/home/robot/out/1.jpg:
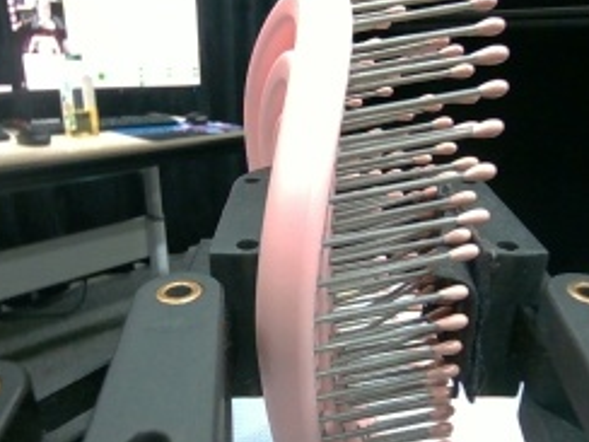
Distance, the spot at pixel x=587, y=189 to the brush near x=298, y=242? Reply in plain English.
roughly 1124 millimetres

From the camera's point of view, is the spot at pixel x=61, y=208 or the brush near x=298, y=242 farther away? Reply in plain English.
The spot at pixel x=61, y=208 is the farther one.

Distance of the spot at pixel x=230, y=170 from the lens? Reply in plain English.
That's 2546 millimetres.

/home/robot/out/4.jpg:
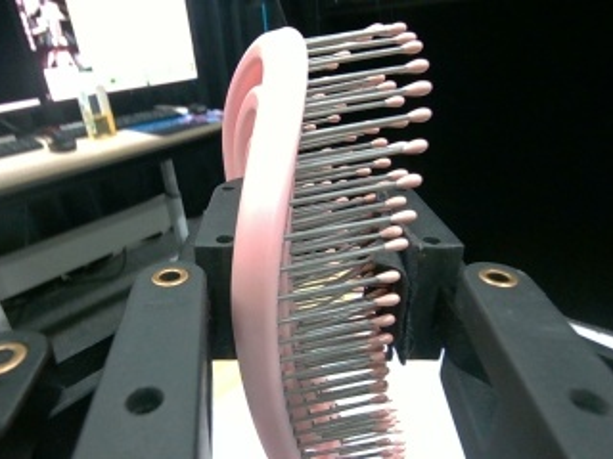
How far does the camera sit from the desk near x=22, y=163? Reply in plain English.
I'd say 1033 millimetres.

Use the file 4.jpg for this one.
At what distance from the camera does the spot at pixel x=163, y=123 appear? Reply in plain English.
Estimated at 1368 millimetres.

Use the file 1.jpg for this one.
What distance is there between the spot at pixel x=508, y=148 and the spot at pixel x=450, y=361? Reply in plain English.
About 1148 millimetres apart.

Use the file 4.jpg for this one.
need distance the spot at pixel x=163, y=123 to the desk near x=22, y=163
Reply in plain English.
It's about 462 millimetres.

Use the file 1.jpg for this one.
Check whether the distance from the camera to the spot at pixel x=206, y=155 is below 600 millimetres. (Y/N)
N

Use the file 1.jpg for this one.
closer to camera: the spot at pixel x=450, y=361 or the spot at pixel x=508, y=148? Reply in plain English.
The spot at pixel x=450, y=361 is nearer.

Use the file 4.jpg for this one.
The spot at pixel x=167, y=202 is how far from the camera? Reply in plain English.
It's roughly 1711 millimetres from the lens.

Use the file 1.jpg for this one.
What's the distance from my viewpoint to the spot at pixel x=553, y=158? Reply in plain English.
The depth is 1066 millimetres.

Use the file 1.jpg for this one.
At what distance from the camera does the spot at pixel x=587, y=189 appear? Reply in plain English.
Roughly 1029 millimetres from the viewpoint.

